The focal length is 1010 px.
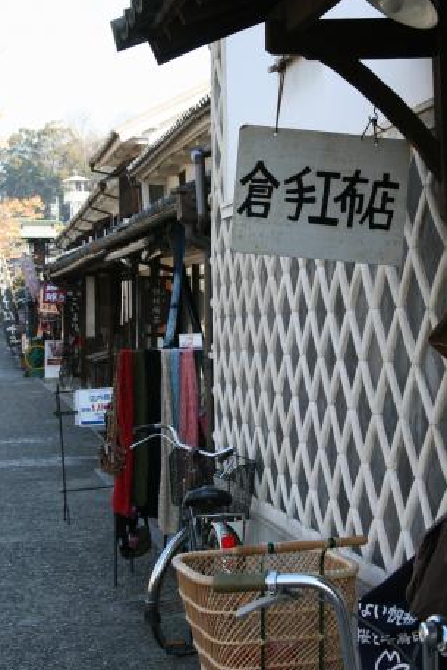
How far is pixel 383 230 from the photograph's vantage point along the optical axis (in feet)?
15.1

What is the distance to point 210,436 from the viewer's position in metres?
8.71

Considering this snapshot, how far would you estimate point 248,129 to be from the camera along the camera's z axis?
14.4 ft

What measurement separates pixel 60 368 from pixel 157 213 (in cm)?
1159

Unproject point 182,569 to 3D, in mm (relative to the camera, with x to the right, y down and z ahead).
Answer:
(-156, 888, 3845)

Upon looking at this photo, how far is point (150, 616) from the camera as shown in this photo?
6.30 meters

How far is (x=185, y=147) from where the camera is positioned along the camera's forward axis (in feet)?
44.2

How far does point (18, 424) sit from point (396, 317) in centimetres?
1534

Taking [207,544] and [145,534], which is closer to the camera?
[207,544]

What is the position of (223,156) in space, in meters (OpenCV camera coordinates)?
(0.00, -1.47, 8.25)

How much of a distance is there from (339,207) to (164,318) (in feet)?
32.5

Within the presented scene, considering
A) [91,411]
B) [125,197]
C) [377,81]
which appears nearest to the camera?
[377,81]

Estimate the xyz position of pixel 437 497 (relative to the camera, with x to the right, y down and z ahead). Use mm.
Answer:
(998, 758, 4724)

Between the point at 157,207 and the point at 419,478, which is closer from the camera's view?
the point at 419,478

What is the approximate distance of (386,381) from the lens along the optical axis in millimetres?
5155

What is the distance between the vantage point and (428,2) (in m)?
3.97

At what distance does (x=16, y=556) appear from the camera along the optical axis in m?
9.02

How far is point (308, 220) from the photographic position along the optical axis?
4502mm

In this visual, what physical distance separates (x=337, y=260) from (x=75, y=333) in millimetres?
24520

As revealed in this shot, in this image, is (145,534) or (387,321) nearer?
(387,321)

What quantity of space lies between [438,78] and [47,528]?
7.12 m

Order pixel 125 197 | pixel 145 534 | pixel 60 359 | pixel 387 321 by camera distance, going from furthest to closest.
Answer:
pixel 60 359
pixel 125 197
pixel 145 534
pixel 387 321

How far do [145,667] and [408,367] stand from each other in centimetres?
261
